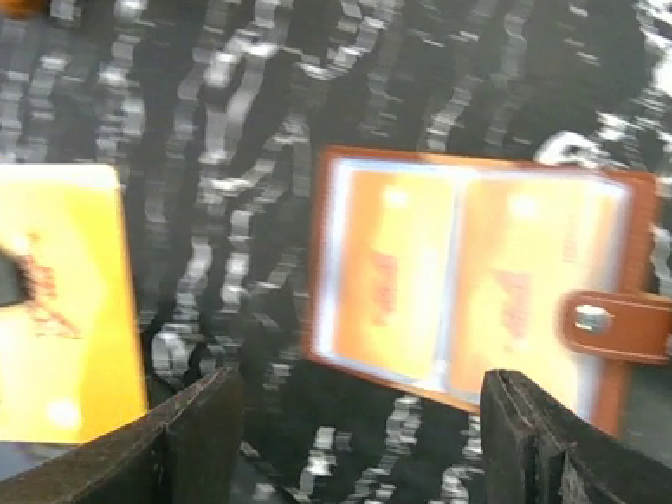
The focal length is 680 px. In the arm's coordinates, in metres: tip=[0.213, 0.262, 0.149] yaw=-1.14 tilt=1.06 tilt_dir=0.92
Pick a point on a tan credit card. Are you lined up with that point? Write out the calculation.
Tan credit card: at (52, 362)
Spot straight below the gripper: (570, 353)
Gap right in the picture ≈ -0.103 m
Gap up in the picture ≈ -0.001 m
Picture right, in the arm's axes = (cos(yaw), sin(yaw)) = (cos(-1.14), sin(-1.14)) = (0.418, -0.909)
Picture up, in the arm's axes = (-sin(yaw), cos(yaw)) = (0.909, 0.418)
Move = gap right × picture right + gap up × picture up = -0.103 × (0.418, -0.909) + (-0.001) × (0.909, 0.418) = (-0.044, 0.093) m
New position = tip + move = (0.213, 0.262) + (-0.044, 0.093) = (0.169, 0.355) m
Distance to move = √((-0.044)² + 0.093²) = 0.103 m
Lined up (within 0.02 m)? 0.103 ≥ 0.02, so no
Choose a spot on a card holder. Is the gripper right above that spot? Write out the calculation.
Card holder: at (459, 267)
Spot straight below the gripper: (570, 353)
Gap right in the picture ≈ -0.056 m
Gap up in the picture ≈ 0.032 m
Picture right, in the arm's axes = (cos(yaw), sin(yaw)) = (cos(-1.14), sin(-1.14)) = (0.418, -0.909)
Picture up, in the arm's axes = (-sin(yaw), cos(yaw)) = (0.909, 0.418)
Move = gap right × picture right + gap up × picture up = -0.056 × (0.418, -0.909) + 0.032 × (0.909, 0.418) = (0.006, 0.064) m
New position = tip + move = (0.213, 0.262) + (0.006, 0.064) = (0.219, 0.326) m
Distance to move = √(0.006² + 0.064²) = 0.064 m
Lined up (within 0.02 m)? 0.064 ≥ 0.02, so no
